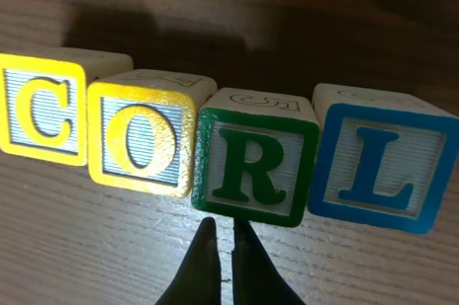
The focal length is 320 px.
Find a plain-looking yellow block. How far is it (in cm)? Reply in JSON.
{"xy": [144, 102], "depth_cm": 8.1}
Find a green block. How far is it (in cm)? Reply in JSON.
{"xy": [256, 126], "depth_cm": 7.6}
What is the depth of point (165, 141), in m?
0.084
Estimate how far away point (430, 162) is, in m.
0.072
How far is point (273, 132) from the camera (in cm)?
7.5
